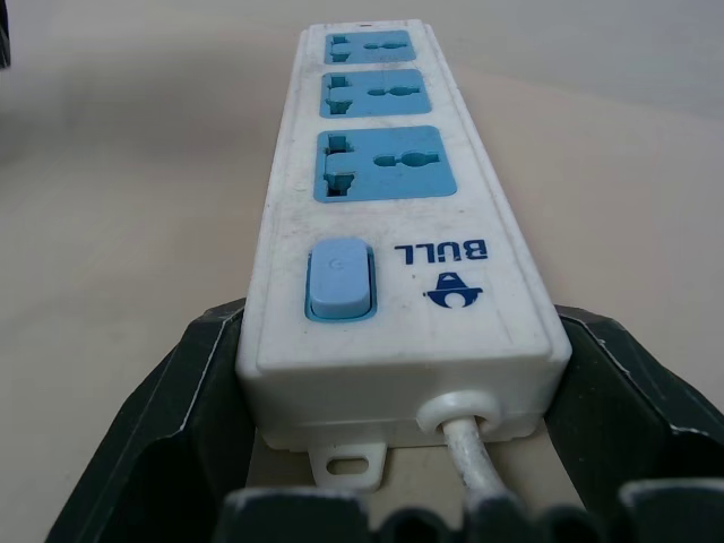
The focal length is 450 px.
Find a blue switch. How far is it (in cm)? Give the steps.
Position in the image: (337, 294)
Edge pixels: (309, 278), (370, 278)
Size in the image = 370 - 309 = 61 px
Real size ~ 1.1 cm
Distance = focal length * real size / size in the image = 450 * 1.1 / 61 = 8.1 cm
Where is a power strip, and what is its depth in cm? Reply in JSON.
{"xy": [401, 317], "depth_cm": 7.7}
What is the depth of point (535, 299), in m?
0.077
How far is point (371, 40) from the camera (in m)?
0.171
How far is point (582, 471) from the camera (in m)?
0.072
